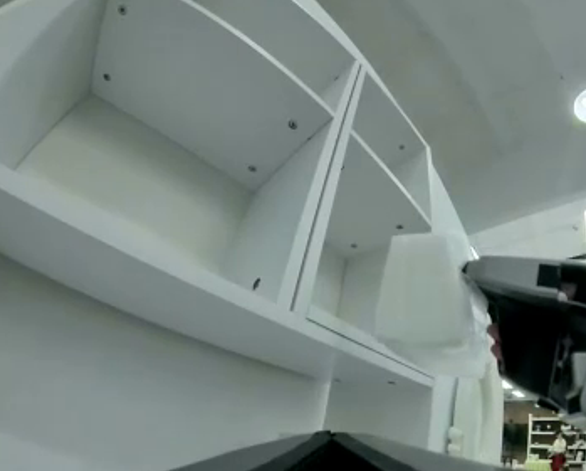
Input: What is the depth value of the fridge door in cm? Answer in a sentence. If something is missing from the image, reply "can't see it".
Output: can't see it
